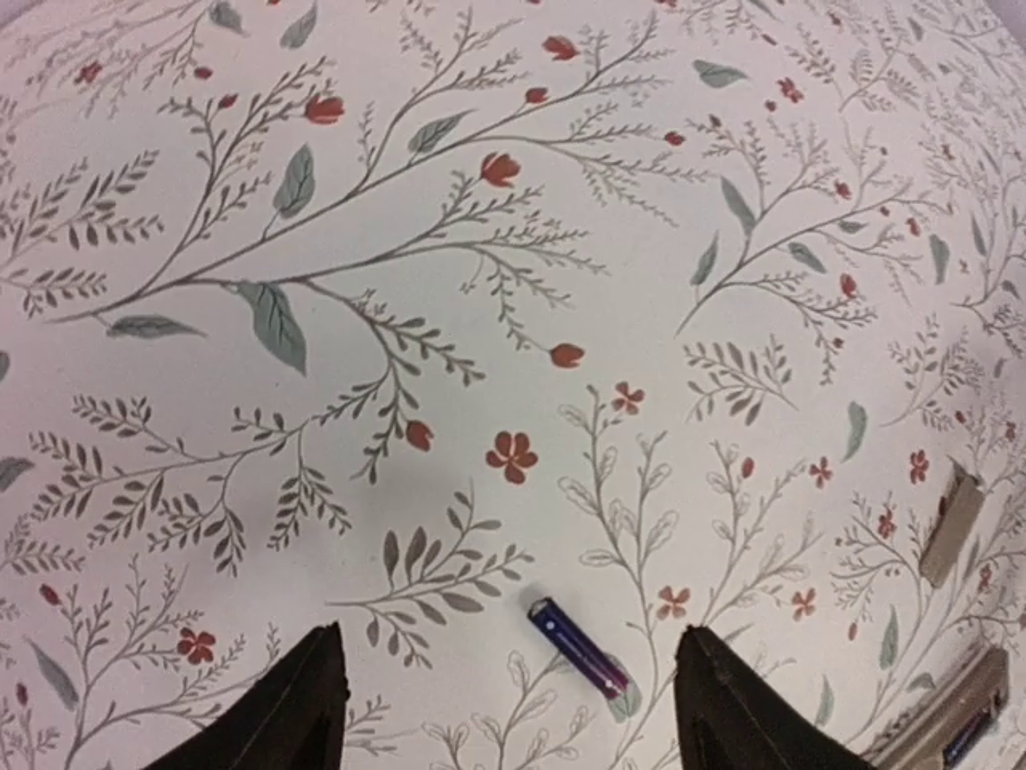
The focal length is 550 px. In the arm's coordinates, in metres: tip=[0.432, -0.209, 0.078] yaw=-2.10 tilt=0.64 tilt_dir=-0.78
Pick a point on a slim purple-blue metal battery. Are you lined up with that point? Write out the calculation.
Slim purple-blue metal battery: pixel (547, 616)
Going straight down, the gripper lands at: (467, 577)
Gap right in the picture ≈ 0.025 m
Gap up in the picture ≈ -0.012 m
Picture right, in the arm's axes = (cos(yaw), sin(yaw)) = (cos(-2.10), sin(-2.10)) = (-0.505, -0.863)
Picture up, in the arm's axes = (-sin(yaw), cos(yaw)) = (0.863, -0.505)
Move = gap right * picture right + gap up * picture up = 0.025 * (-0.505, -0.863) + (-0.012) * (0.863, -0.505) = (-0.023, -0.016) m
Target = tip + move = (0.432, -0.209) + (-0.023, -0.016) = (0.409, -0.225) m
Distance to move = sqrt((-0.023)^2 + (-0.016)^2) = 0.028 m
Lined up (within 0.02 m)? 0.028 >= 0.02, so no
